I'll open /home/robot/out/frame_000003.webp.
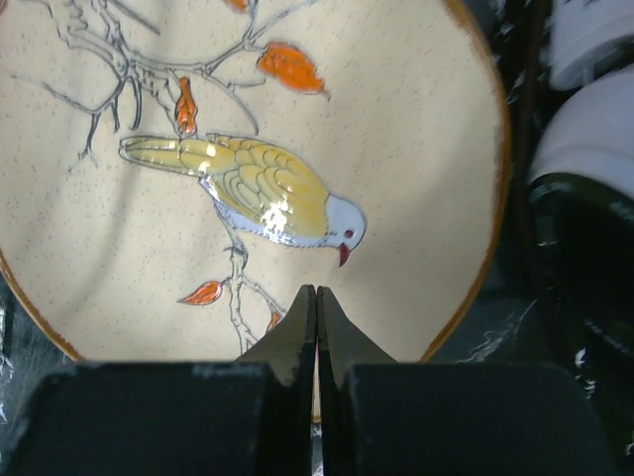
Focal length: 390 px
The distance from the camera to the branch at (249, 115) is 14.9 cm.
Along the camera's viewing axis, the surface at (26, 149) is 14.9 cm out.
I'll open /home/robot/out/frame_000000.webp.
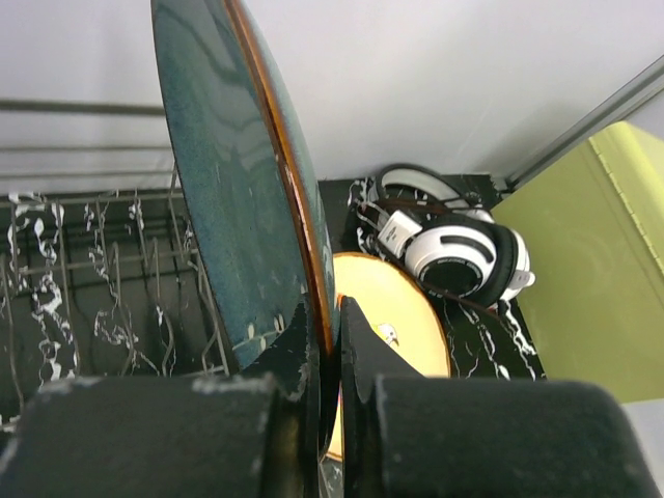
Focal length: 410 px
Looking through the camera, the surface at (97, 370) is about 31.9 cm away.
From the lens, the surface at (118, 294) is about 34.9 cm away.
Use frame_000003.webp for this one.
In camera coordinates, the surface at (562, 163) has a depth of 10.7 cm.
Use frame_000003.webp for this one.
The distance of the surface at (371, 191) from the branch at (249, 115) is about 5.6 cm.
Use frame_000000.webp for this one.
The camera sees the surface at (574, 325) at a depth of 47.5 cm.
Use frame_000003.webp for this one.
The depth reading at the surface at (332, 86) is 14.2 cm.
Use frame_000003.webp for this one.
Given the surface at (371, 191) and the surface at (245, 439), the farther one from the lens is the surface at (371, 191).
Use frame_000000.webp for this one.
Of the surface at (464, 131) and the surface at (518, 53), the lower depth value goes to the surface at (518, 53).
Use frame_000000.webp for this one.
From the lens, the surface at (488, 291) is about 43.4 cm away.
